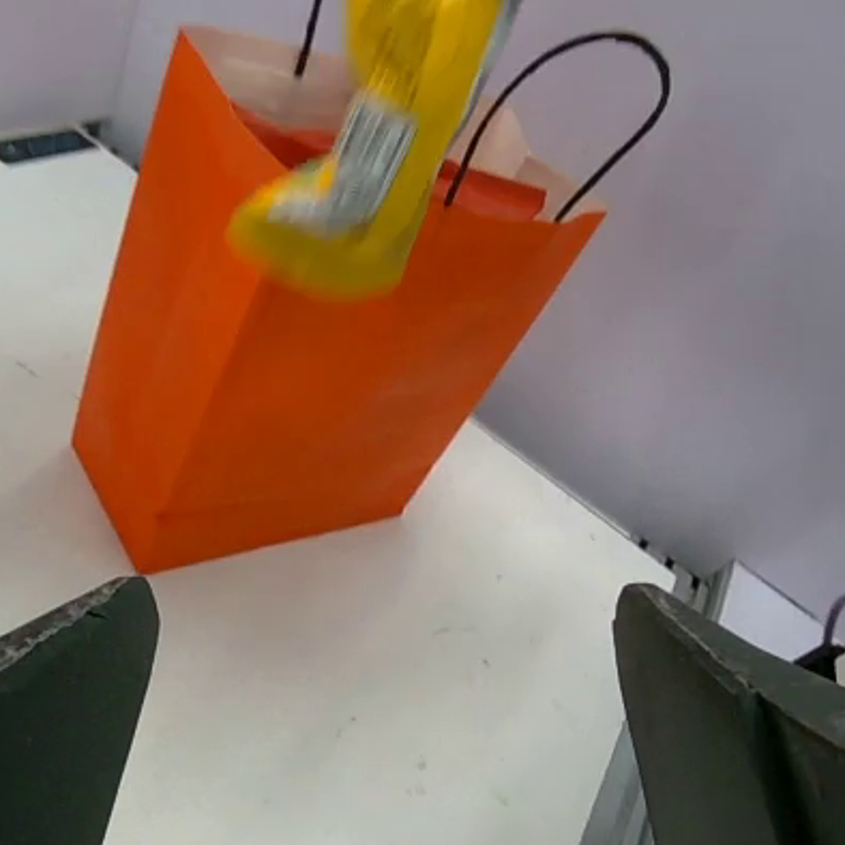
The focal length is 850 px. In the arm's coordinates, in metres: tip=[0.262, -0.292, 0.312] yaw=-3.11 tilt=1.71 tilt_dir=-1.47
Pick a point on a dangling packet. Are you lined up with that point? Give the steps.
Dangling packet: pixel (378, 134)
Where the gripper would land if lowered straight down: below the image
Error right in the image ≈ -0.021 m
Error up in the image ≈ 0.120 m
Image right, in the arm's axes = (cos(yaw), sin(yaw)) = (cos(-3.11), sin(-3.11)) = (-1.000, -0.032)
Image up, in the arm's axes = (-sin(yaw), cos(yaw)) = (0.032, -1.000)
Move = error right × image right + error up × image up = -0.021 × (-1.000, -0.032) + 0.120 × (0.032, -1.000) = (0.025, -0.119) m
Target = tip + move = (0.262, -0.292) + (0.025, -0.119) = (0.287, -0.411) m
Length of the move = √(0.025² + (-0.119)²) = 0.122 m
Lined up (within 0.02 m)? 0.122 ≥ 0.02, so no
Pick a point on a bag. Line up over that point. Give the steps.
Bag: pixel (288, 369)
Where the gripper would land if lowered straight down: below the image
Error right in the image ≈ -0.002 m
Error up in the image ≈ 0.249 m
Image right, in the arm's axes = (cos(yaw), sin(yaw)) = (cos(-3.11), sin(-3.11)) = (-1.000, -0.032)
Image up, in the arm's axes = (-sin(yaw), cos(yaw)) = (0.032, -1.000)
Move = error right × image right + error up × image up = -0.002 × (-1.000, -0.032) + 0.249 × (0.032, -1.000) = (0.010, -0.249) m
Target = tip + move = (0.262, -0.292) + (0.010, -0.249) = (0.272, -0.541) m
Length of the move = √(0.010² + (-0.249)²) = 0.249 m
Lined up before the move (within 0.02 m)? 0.249 ≥ 0.02, so no
